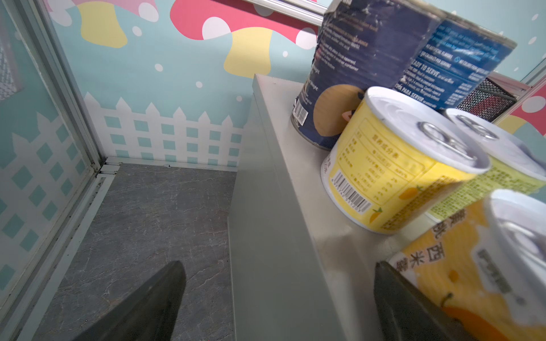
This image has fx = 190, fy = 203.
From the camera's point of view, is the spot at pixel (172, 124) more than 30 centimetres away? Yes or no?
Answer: Yes.
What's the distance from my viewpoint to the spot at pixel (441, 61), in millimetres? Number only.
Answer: 152
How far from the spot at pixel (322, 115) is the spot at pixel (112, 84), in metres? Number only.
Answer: 0.486
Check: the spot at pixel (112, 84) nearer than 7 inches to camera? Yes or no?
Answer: No.
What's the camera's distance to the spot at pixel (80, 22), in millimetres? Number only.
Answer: 339
